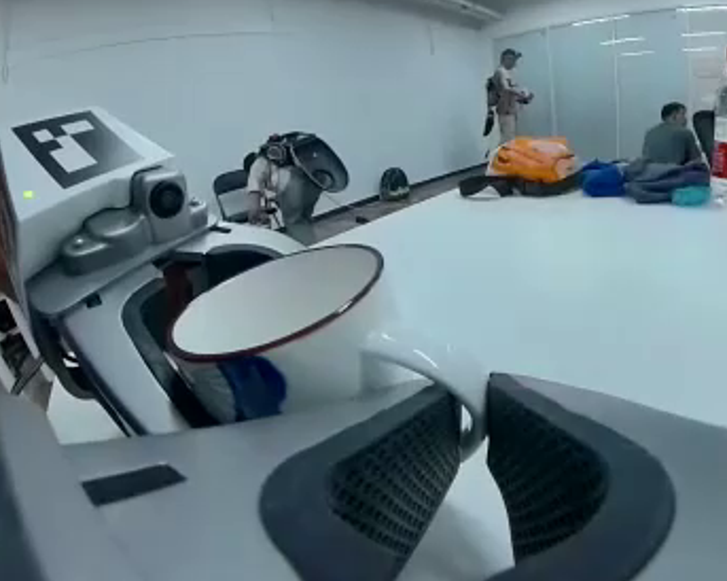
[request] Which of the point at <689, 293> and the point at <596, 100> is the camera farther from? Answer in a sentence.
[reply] The point at <596, 100> is further away.
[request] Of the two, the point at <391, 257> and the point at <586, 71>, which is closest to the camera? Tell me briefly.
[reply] Going with the point at <391, 257>.
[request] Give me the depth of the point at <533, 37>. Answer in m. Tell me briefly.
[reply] Maybe 3.56 m.
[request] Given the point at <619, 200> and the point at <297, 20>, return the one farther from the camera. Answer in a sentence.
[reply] My answer is the point at <297, 20>.
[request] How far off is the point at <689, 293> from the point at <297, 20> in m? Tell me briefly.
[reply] Best guess: 4.22 m.
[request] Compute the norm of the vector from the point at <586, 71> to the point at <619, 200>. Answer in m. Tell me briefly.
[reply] 4.94 m
